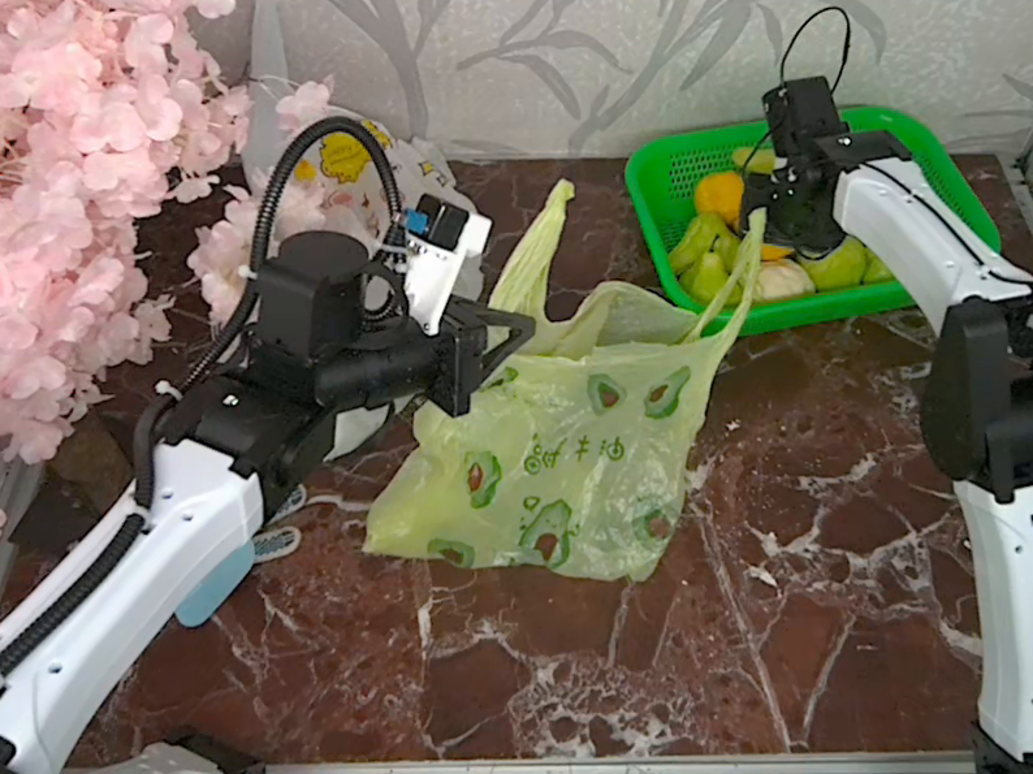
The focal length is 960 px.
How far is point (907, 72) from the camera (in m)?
1.18
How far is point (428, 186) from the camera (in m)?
1.05
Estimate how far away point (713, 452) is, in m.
0.97
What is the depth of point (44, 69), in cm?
55.2
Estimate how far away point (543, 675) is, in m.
0.83
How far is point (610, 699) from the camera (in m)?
0.82
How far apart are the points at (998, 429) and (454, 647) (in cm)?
49.9
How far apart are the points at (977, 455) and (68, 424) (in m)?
0.65
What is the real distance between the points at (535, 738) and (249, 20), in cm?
78.3
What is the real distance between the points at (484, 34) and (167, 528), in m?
0.76
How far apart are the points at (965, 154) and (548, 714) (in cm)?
88.9
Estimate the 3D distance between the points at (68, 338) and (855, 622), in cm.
70.1
